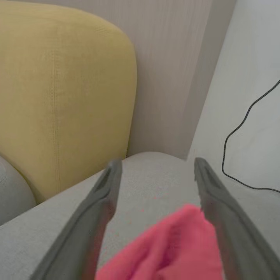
At what distance from the camera does the yellow cushion at column 24, row 77 appear?
roughly 40.5 centimetres
What distance is the surface at column 264, row 18 from the camera at?
roughly 55.1 centimetres
Could you tell me how far apart the surface at column 213, row 136 and the yellow cushion at column 24, row 77 really are?
roughly 64.2 centimetres
Please report how much more distance separates the camera from the surface at column 204, row 144 than from the surface at column 145, row 112.
roughly 13.9 centimetres
farther from camera: the surface at column 213, row 136 or the surface at column 49, row 58?
the surface at column 213, row 136
how far away is the surface at column 16, row 92 from the camera in this shot
roughly 42.6 centimetres
Give the depth of the surface at column 10, row 57 relative to the camera.
roughly 41.4 centimetres
